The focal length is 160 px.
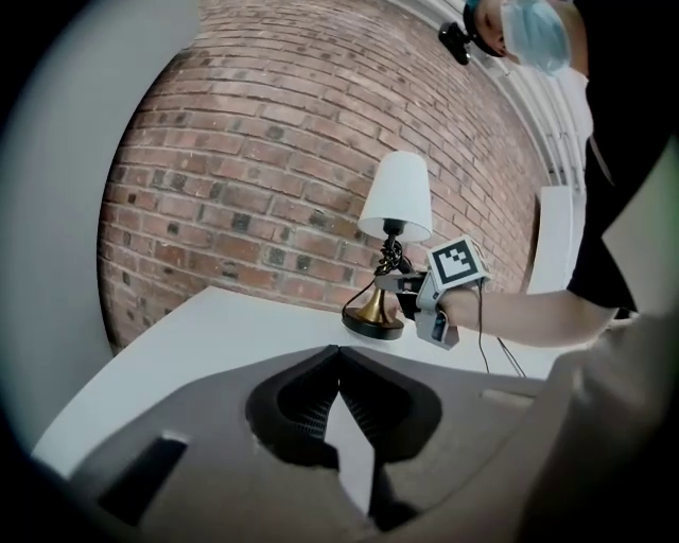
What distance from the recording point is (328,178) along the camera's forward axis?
0.36 meters

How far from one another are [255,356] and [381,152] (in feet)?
1.78

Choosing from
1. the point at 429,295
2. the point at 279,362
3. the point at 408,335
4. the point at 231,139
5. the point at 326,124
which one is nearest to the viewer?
the point at 279,362

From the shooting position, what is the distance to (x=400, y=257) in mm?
327

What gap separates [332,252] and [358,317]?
17.5cm

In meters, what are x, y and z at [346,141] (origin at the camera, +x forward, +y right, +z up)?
(0.352, 0.016, 0.333)

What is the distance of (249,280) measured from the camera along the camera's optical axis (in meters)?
0.36

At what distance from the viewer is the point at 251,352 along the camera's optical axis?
20.4cm

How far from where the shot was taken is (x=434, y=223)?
1.552 ft

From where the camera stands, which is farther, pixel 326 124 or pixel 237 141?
pixel 326 124

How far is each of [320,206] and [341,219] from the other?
59 millimetres

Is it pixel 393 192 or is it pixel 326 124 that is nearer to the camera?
pixel 393 192

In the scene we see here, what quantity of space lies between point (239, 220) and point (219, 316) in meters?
0.22

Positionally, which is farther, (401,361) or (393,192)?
(393,192)

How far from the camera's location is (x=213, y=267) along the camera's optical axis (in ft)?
1.08

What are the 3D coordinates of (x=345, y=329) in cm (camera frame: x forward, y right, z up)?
(36.8, 1.2, -14.3)

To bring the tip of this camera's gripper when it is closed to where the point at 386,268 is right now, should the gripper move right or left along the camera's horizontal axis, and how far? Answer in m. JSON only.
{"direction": "right", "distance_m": 0.088}

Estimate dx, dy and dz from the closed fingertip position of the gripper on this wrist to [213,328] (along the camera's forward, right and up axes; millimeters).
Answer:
(103, -214, -43)

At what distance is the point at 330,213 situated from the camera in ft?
1.25

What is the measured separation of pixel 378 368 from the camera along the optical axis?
2.90 inches

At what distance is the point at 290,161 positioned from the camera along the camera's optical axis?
12.99 inches

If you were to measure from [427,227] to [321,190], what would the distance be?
9.96 inches

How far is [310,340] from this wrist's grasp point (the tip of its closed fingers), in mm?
205

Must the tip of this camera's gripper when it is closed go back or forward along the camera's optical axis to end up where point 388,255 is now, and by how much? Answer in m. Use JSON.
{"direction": "forward", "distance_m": 0.216}

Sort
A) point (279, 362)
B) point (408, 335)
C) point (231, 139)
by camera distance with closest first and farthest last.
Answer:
point (279, 362) → point (231, 139) → point (408, 335)

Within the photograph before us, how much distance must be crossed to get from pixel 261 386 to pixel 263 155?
43.4cm

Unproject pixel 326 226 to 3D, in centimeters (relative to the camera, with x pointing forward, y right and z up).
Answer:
(38.5, -3.4, 10.6)
